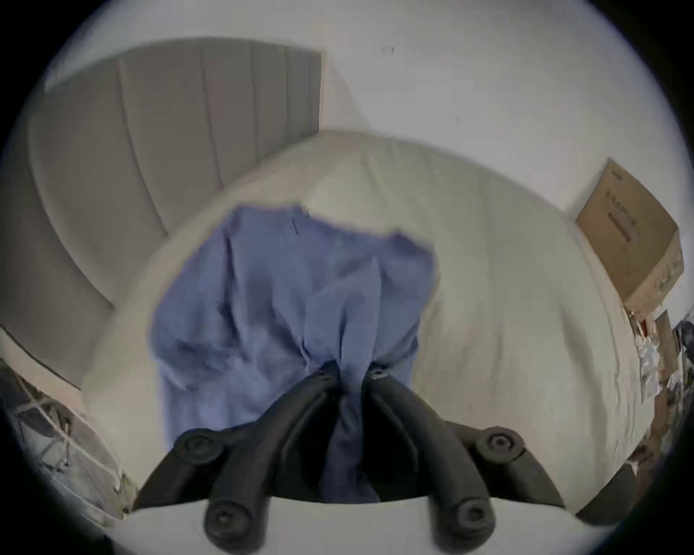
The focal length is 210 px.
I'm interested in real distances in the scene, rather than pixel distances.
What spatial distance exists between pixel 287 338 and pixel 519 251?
0.467 m

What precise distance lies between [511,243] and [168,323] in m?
0.591

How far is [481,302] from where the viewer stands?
243mm

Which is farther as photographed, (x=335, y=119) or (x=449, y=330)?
(x=335, y=119)

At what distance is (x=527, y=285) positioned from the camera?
27.5 centimetres

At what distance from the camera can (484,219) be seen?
38.9 centimetres

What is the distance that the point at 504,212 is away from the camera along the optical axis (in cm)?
44.7

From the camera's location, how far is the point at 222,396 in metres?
0.136

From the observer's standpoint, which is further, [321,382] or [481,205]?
[481,205]

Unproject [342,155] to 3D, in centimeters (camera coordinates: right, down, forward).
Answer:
(-1.4, -35.5, 52.6)

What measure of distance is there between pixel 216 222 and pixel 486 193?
707 mm

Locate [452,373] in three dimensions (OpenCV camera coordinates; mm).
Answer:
(111, 101, 184)

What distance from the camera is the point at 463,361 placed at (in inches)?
7.56

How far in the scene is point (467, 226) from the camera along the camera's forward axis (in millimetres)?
357

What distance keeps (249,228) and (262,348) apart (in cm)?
17.4

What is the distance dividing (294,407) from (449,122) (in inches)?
39.86

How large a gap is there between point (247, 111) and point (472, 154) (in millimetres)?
891

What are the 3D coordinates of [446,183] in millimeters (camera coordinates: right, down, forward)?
(274, -263, 487)

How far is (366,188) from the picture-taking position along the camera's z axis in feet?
1.300

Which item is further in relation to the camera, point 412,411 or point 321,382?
point 321,382

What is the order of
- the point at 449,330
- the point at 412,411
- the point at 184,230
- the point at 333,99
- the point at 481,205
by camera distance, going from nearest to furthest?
1. the point at 412,411
2. the point at 449,330
3. the point at 184,230
4. the point at 481,205
5. the point at 333,99

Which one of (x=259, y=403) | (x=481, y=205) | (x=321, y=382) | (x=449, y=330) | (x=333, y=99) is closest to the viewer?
(x=321, y=382)

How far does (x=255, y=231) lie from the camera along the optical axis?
0.258 meters
